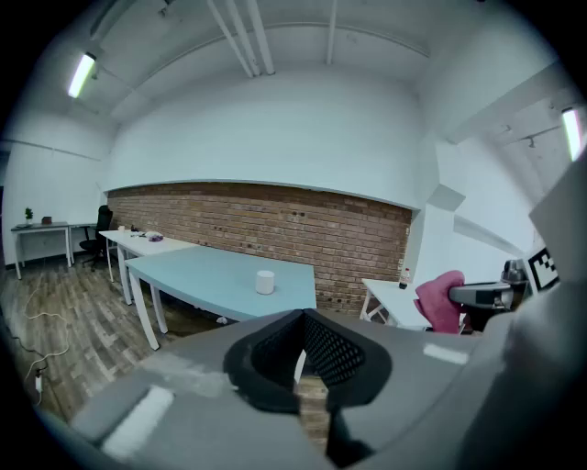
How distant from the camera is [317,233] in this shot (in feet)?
3.942

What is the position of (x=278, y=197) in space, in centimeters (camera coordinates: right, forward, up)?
(-16.6, 120.7, 36.8)

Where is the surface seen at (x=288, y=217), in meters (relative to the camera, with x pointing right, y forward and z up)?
(-0.075, 1.213, 0.192)

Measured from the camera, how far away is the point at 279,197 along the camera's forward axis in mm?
1206

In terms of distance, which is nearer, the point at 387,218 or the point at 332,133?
the point at 332,133

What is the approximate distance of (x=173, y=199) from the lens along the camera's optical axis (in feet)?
4.408

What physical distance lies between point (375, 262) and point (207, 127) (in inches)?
86.94

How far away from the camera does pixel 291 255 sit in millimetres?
1238

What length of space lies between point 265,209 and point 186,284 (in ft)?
2.854

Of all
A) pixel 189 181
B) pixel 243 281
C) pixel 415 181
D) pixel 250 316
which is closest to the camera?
pixel 250 316

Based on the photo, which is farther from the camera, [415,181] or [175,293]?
[415,181]

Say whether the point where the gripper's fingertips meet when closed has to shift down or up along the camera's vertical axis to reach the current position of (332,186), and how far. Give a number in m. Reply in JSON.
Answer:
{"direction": "up", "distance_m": 0.462}

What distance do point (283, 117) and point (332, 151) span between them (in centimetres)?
56.6

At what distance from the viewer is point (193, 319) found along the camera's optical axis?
1157mm

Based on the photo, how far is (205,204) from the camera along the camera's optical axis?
1.292 m

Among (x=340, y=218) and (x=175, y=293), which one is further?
(x=340, y=218)

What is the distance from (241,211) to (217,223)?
0.298 m

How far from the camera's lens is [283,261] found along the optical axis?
1234 millimetres

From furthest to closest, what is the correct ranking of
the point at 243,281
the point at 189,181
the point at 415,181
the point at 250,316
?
the point at 189,181 → the point at 415,181 → the point at 243,281 → the point at 250,316

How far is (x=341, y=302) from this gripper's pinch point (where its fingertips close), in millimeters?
1320

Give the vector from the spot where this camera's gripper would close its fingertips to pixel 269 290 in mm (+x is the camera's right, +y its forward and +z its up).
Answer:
(-137, 504, -187)

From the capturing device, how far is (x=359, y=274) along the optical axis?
3.916 ft

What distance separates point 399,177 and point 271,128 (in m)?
1.200

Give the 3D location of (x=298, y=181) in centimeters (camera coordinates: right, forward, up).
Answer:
(1.3, 105.3, 45.8)

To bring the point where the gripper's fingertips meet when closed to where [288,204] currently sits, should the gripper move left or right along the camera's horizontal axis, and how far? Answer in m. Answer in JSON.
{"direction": "left", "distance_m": 0.083}

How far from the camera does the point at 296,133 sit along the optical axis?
1.017 meters

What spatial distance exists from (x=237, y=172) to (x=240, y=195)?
0.728 ft
